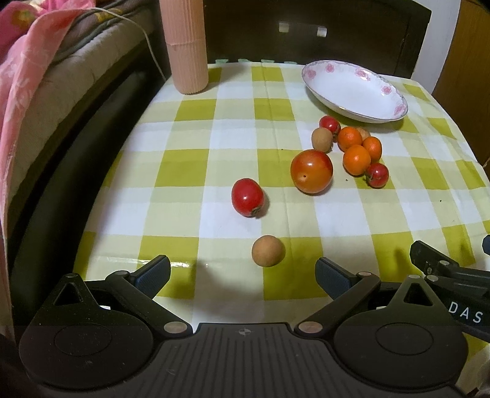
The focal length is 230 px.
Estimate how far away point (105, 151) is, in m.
0.250
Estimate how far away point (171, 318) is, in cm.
6.5
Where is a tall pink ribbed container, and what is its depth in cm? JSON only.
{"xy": [185, 46], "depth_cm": 25.6}
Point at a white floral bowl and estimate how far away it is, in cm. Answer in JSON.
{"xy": [355, 92], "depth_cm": 33.4}
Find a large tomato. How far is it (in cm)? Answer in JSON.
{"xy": [311, 171], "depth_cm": 20.8}
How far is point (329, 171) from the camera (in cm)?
21.0
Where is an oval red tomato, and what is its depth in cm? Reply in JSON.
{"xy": [247, 197], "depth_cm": 20.0}
